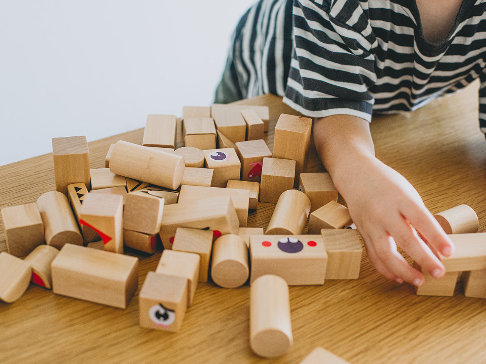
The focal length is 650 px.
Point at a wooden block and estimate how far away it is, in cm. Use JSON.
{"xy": [95, 275], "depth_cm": 43.6}
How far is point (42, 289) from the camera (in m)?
0.454
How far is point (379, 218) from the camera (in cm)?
47.8
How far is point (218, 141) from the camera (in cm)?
58.7
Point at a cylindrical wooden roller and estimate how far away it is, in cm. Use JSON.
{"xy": [270, 317], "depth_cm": 41.6}
